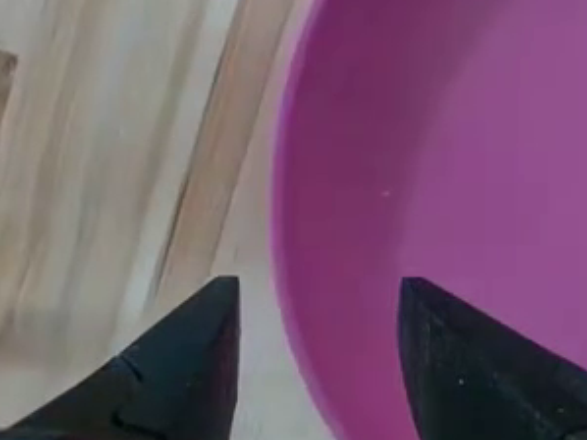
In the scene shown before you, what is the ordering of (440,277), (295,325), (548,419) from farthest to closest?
1. (440,277)
2. (295,325)
3. (548,419)

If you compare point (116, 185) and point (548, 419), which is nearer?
point (548, 419)

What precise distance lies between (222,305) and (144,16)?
8.2 cm

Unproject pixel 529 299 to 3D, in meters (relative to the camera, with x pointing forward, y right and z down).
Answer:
(0.165, 0.060, 0.020)

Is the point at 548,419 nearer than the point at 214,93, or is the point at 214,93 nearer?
the point at 548,419

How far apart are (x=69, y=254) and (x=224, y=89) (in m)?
0.055

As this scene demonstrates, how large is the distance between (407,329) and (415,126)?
0.067m

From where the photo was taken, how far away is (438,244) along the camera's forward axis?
160 millimetres

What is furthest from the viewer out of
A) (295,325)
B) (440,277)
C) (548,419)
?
(440,277)

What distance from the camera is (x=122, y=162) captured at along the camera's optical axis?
0.493 ft

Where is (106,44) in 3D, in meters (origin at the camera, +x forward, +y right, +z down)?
(0.144, -0.043, -0.041)

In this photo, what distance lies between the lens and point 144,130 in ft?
0.489

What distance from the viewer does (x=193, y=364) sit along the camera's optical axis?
0.238 feet

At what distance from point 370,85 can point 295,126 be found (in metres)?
0.025

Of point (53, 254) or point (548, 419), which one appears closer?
point (548, 419)

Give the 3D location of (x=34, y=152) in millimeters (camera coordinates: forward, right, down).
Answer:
(148, -62, -16)

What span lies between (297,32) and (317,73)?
0.063 feet

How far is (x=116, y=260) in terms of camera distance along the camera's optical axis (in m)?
0.155

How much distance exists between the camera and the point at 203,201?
154 millimetres

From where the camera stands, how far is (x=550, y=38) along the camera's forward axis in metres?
0.152

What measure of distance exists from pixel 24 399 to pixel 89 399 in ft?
0.365

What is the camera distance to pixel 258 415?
168mm

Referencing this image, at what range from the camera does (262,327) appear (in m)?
0.162
